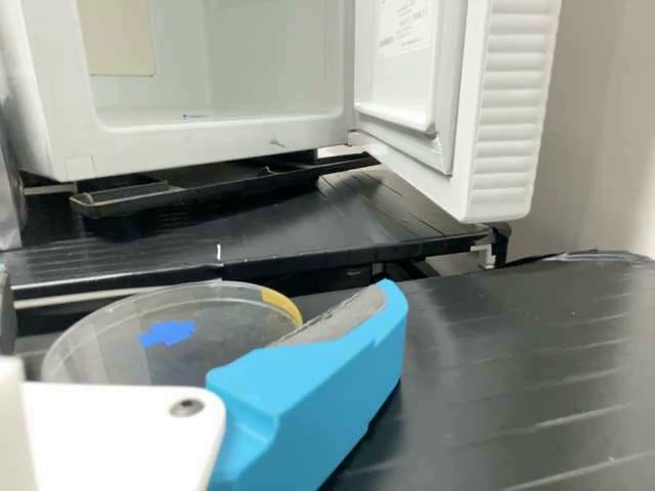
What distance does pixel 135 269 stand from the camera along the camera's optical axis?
0.282m

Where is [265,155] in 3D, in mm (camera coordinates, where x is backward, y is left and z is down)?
(-487, 72, -98)

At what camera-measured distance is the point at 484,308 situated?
20.6 cm

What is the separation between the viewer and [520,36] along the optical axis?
0.200 m

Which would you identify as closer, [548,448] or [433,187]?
[548,448]

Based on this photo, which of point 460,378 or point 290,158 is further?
point 290,158

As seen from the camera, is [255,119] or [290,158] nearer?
[255,119]

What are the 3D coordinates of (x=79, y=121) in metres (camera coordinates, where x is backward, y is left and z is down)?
(-0.327, 0.183, -0.090)

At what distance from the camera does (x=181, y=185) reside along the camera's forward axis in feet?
1.327

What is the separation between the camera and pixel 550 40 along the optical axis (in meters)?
0.203

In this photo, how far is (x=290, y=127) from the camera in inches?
18.68

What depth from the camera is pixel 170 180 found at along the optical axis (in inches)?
16.07

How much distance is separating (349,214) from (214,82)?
42.2cm

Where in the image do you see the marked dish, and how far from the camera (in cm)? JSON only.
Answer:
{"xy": [102, 344], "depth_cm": 17.5}

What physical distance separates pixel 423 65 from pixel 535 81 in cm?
8.8

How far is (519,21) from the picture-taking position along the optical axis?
0.651 ft

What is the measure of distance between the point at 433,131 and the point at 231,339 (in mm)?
155
